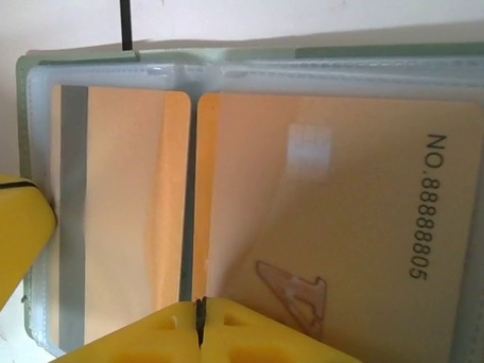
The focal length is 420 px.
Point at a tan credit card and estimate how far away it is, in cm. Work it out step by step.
Position in the image: (334, 212)
Edge pixels: (196, 250), (463, 261)
Size in the image = sqrt((463 - 196)**2 + (261 - 250)**2) = 267 px
Real size ~ 5.2 cm
Depth = focal length * real size / size in the image = 420 * 5.2 / 267 = 8.2 cm
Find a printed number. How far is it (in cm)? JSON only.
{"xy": [427, 196], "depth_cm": 6.7}
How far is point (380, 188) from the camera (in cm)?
7.1
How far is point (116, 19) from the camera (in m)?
0.118
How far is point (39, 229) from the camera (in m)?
0.128
